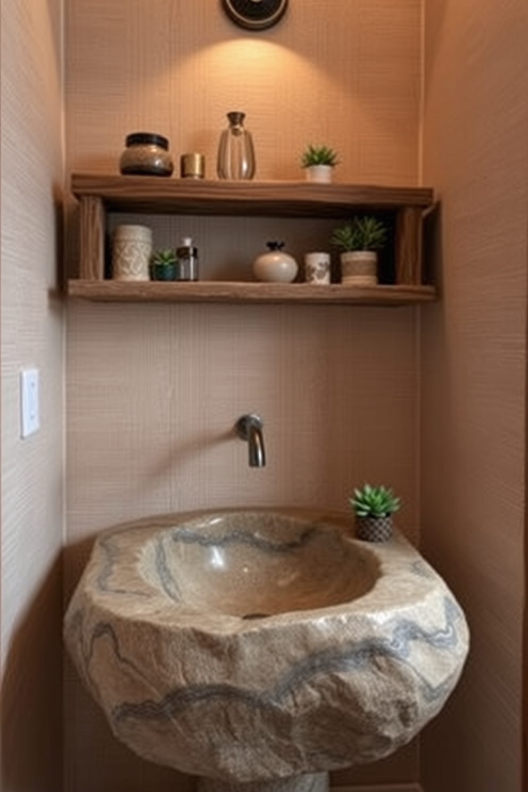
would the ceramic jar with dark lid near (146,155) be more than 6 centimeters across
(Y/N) Y
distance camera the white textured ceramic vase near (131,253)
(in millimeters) 1776 millimeters from the camera.
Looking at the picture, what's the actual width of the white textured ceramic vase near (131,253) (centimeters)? 7.7 centimeters or so.
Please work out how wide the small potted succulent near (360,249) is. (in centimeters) Best guess: 10.0 centimeters.
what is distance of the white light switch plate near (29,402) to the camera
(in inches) 61.5 inches or so.
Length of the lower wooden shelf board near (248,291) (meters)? That's around 0.705 meters.
